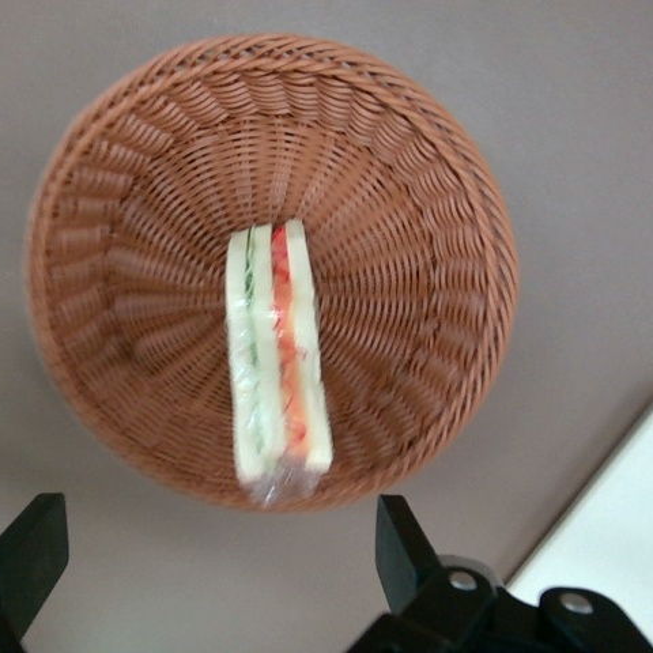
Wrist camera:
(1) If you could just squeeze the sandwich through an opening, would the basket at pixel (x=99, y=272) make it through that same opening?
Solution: No.
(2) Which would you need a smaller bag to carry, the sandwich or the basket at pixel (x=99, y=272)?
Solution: The sandwich.
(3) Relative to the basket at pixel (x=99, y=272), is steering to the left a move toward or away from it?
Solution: Toward.
